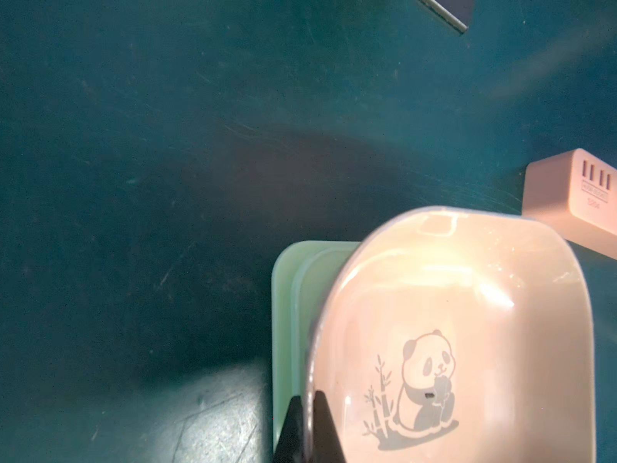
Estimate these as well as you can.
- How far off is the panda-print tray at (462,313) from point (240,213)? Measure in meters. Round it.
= 0.13
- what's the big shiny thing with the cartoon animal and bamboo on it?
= it's a glossy, pale tray or dish with a panda printed on it.
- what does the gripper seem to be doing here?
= holding or moving a pale dish
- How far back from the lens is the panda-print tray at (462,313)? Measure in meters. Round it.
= 0.14
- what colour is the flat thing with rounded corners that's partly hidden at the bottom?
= light mint green
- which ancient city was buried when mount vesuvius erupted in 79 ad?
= pompeii
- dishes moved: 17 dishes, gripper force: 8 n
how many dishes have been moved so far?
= 17 dishes
